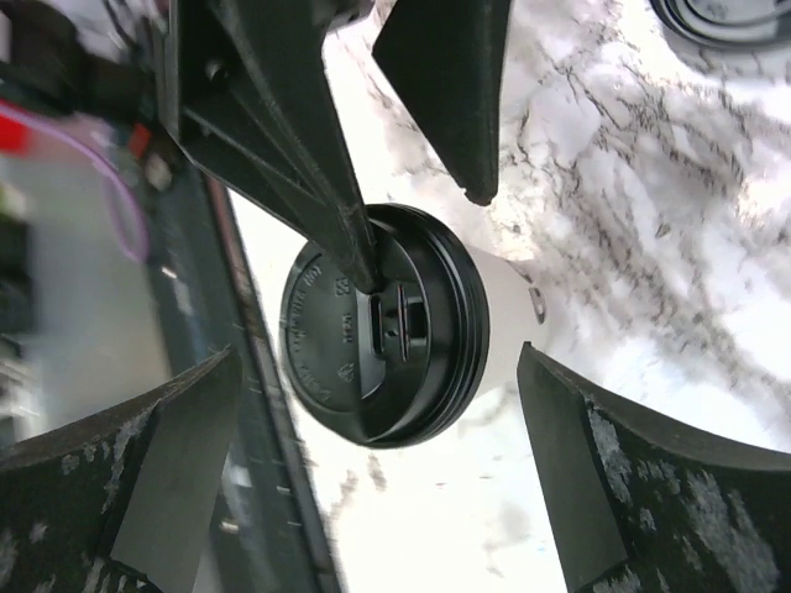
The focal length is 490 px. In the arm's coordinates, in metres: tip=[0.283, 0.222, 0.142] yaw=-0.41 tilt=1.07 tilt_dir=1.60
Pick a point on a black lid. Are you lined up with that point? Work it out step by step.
Black lid: at (386, 365)
Going straight down, the gripper lands at: (399, 361)
Error right in the image ≈ -0.007 m
Error up in the image ≈ -0.002 m
Image right, in the arm's axes = (cos(yaw), sin(yaw)) = (cos(-0.41), sin(-0.41)) = (0.917, -0.399)
Image up, in the arm's axes = (-sin(yaw), cos(yaw)) = (0.399, 0.917)
Move = error right · image right + error up · image up = -0.007 · (0.917, -0.399) + (-0.002) · (0.399, 0.917) = (-0.007, 0.001) m
Goal = tip + move = (0.283, 0.222) + (-0.007, 0.001) = (0.276, 0.223) m
Length of the move = √((-0.007)² + 0.001²) = 0.007 m
Lined up (within 0.02 m)? 0.007 < 0.02, so yes
